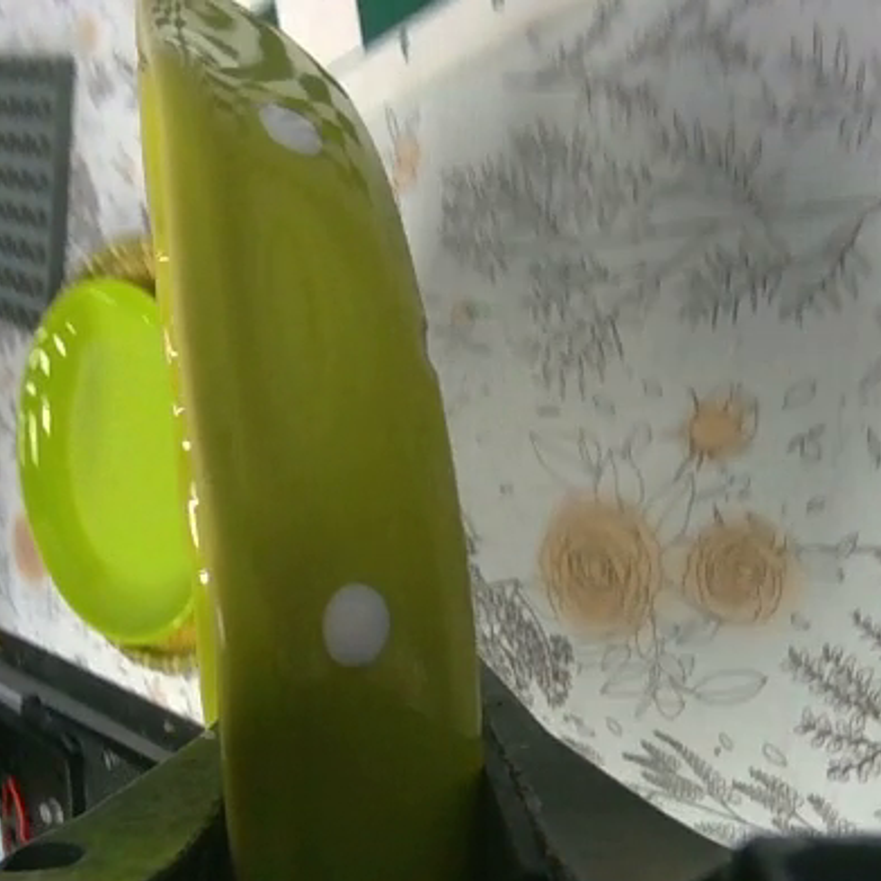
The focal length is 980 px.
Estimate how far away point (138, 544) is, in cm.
42.7
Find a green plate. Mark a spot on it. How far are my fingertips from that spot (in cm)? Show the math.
Where the fingertips would meet: pixel (380, 672), depth ~ 14.9 cm
Green plate: pixel (100, 478), depth ~ 43.9 cm
Ahead = object depth - fingertip depth = 43.9 - 14.9 = 29.0 cm
Right of the fingertips ~ -12.8 cm
Down from the fingertips ~ -5.1 cm
Straight-line distance = sqrt(ahead**2 + right**2 + down**2) = sqrt(29.0**2 + (-12.8)**2 + (-5.1)**2) = 32.1 cm
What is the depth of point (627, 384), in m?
0.268
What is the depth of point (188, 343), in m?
0.083
